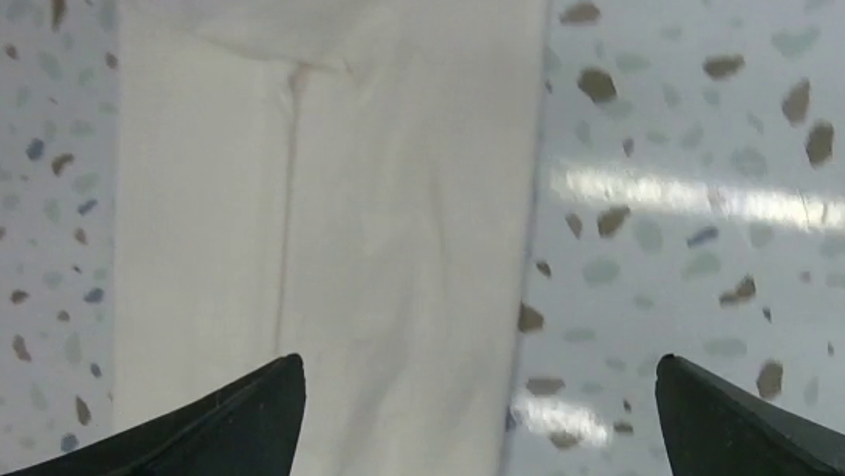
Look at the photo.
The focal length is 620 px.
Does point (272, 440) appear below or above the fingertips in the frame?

below

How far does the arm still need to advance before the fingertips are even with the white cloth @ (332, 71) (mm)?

roughly 240 mm

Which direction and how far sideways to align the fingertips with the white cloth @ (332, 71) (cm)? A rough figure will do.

left 9 cm

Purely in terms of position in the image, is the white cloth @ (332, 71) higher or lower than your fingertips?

higher

